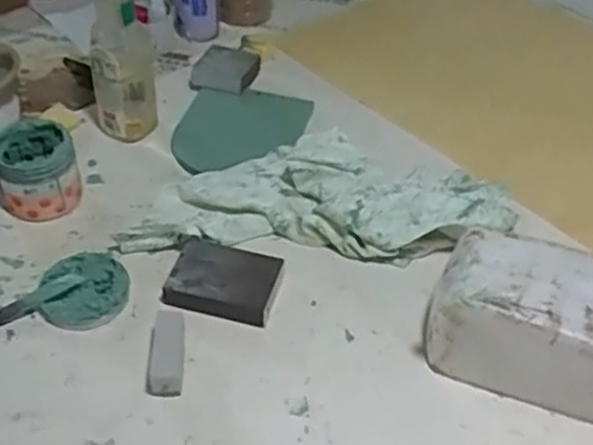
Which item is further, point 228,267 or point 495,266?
point 228,267

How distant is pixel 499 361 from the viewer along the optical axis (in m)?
0.586

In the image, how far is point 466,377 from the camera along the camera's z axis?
24.09 inches

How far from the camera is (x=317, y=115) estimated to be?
896mm

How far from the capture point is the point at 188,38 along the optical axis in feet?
3.354

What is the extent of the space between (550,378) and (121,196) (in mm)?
468

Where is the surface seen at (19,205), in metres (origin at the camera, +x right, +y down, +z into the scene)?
(-0.278, -0.017, 0.711)

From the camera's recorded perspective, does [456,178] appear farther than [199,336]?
Yes

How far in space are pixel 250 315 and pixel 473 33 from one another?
63.8 cm

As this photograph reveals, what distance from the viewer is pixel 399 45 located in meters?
1.064

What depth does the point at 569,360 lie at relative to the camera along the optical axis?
565 mm

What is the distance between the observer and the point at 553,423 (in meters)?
0.590

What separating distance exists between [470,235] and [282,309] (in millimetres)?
184

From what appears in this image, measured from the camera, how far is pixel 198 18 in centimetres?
100.5

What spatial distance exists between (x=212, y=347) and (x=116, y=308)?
0.315ft

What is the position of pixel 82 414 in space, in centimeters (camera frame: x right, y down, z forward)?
(-17.5, 15.7, 58.0)

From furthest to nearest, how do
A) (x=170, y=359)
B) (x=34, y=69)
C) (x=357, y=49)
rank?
(x=357, y=49), (x=34, y=69), (x=170, y=359)

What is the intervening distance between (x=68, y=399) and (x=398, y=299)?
31.3 centimetres

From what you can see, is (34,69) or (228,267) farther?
(34,69)

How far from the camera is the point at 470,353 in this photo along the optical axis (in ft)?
1.947

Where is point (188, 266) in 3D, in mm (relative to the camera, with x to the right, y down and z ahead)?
(-103, 42, 676)

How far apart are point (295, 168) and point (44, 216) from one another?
0.867 ft

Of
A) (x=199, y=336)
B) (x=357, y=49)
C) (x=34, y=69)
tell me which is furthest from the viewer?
(x=357, y=49)
